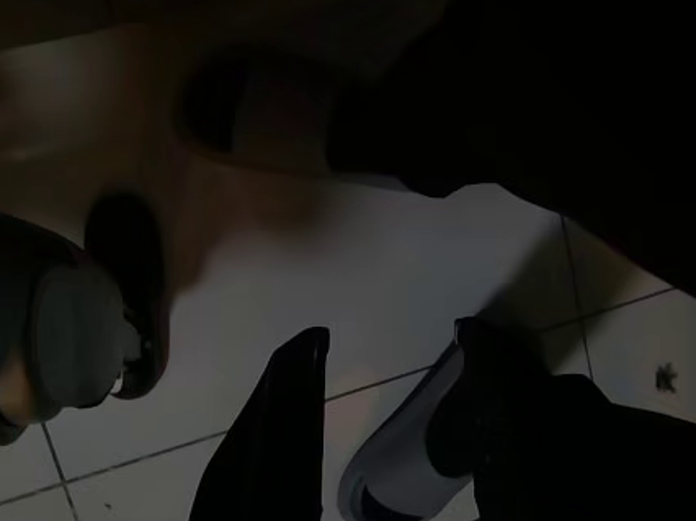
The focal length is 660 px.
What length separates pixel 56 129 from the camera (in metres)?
0.55

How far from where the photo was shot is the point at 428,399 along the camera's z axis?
0.64 meters

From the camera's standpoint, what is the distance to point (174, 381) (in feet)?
1.99

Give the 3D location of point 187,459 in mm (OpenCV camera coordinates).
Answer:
(-151, 186, 621)

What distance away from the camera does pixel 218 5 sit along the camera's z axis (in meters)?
0.55

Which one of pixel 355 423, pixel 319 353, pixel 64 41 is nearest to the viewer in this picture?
pixel 319 353

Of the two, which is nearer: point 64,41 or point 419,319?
point 64,41

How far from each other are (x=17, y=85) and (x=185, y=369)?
11.17 inches

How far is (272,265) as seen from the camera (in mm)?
608

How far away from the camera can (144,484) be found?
61.7 cm

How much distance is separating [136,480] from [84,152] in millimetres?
304

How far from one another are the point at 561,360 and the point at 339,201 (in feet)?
0.96

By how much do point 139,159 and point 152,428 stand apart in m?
0.25

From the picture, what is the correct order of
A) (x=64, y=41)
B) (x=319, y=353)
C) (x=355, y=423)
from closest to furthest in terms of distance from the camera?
(x=319, y=353) < (x=64, y=41) < (x=355, y=423)

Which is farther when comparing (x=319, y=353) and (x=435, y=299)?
(x=435, y=299)

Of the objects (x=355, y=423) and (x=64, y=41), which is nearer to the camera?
(x=64, y=41)

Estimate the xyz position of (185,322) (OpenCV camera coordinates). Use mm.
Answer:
(-148, 56, 601)

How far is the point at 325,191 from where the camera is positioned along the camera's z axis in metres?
0.61

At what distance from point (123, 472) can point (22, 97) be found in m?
0.35

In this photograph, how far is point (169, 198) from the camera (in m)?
0.58

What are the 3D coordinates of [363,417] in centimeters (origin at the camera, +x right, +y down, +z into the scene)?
(1.5, 15.3, 65.0)

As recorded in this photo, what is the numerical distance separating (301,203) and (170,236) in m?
0.12

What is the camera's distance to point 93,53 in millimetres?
547
